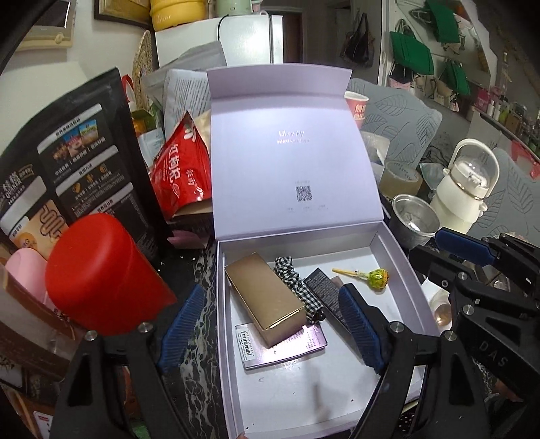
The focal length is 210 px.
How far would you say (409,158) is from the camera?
0.450m

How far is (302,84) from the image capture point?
267mm

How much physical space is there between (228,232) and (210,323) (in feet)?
0.372

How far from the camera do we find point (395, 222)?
27.8cm

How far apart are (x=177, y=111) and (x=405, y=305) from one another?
49.6cm

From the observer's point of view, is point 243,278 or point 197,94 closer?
point 243,278

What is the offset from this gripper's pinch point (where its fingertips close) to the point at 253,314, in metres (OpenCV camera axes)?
(-0.014, 0.044, 0.048)

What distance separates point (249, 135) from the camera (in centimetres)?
26.0

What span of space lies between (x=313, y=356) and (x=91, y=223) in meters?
0.254

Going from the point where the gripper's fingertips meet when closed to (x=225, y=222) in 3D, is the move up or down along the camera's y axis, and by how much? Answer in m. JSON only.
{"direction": "up", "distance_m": 0.042}

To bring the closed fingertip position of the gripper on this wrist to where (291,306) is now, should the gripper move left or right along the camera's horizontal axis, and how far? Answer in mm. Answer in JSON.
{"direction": "right", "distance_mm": 21}

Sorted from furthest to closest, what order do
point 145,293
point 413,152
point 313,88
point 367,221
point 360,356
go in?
point 413,152
point 313,88
point 367,221
point 360,356
point 145,293

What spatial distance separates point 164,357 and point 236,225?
0.612ft

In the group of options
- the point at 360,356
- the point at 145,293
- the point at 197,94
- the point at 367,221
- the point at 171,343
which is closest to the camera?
the point at 171,343

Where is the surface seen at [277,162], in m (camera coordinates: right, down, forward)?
(0.011, -0.084, 0.255)

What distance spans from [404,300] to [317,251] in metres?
0.138

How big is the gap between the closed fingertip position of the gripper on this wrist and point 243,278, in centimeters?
9.1

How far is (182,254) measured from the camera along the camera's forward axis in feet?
0.973

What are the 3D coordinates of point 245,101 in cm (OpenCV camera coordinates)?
(-3.6, -19.3, 27.1)

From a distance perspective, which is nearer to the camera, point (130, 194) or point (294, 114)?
point (130, 194)

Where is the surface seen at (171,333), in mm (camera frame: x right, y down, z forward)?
(-41, 44, 72)

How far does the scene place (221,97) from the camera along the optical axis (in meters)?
0.270

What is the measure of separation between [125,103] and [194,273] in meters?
0.238

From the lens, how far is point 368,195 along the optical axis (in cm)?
25.7

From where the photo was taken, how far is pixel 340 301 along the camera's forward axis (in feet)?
0.369

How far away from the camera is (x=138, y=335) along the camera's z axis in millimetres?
65

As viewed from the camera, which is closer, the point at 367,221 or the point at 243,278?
the point at 243,278
